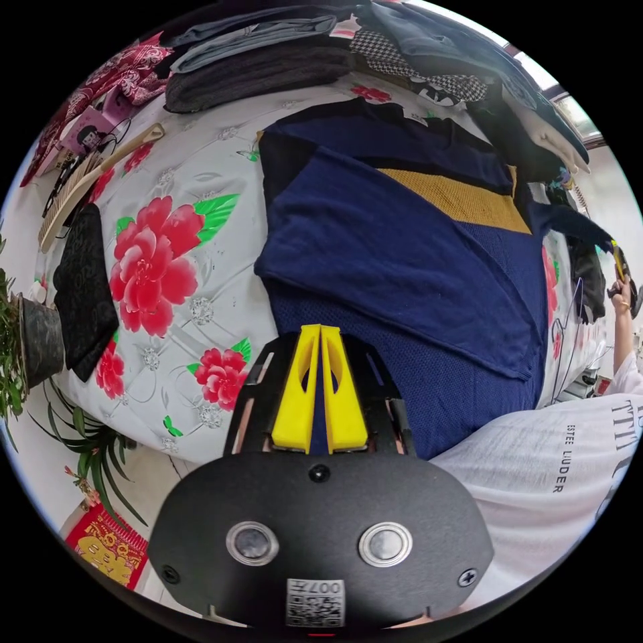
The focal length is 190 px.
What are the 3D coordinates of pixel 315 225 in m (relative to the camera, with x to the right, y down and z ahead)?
(-0.008, -0.101, 0.172)

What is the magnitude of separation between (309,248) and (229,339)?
0.124 metres

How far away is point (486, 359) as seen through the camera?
20.5 centimetres

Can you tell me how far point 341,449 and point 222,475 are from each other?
4.2 centimetres

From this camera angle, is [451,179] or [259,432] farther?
[451,179]

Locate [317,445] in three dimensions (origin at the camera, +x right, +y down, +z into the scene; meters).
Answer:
(-0.007, 0.137, 0.192)

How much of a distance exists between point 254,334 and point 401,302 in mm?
156

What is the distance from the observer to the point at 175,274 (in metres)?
0.171

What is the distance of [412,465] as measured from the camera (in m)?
0.046

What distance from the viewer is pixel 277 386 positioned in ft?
0.259

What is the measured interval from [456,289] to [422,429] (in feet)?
0.591

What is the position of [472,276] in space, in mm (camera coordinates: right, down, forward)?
(190, -64, 191)

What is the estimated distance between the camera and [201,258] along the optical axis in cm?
17.2

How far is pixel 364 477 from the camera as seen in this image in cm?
4.4

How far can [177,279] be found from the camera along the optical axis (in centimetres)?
17.2

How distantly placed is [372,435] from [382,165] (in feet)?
0.889

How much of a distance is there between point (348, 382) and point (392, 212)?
0.190 metres

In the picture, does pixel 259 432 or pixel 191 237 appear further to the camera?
pixel 191 237

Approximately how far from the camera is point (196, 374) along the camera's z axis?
0.600 ft

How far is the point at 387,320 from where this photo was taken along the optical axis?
18.8cm
